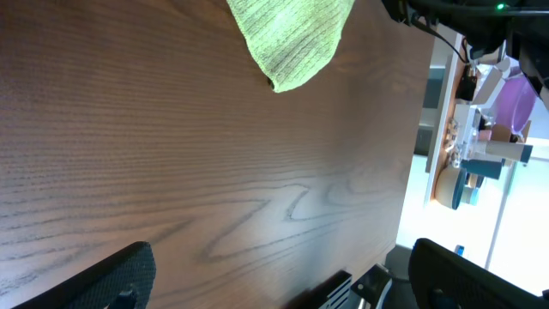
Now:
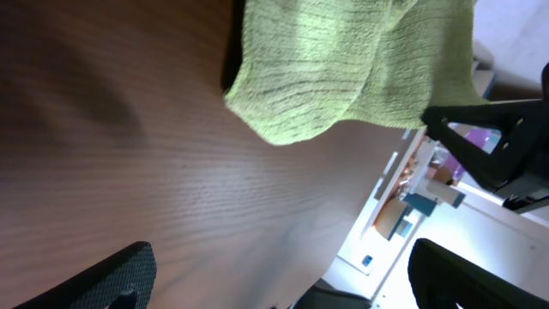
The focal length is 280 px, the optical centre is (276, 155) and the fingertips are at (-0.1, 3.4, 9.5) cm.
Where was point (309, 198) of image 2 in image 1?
[338, 158]
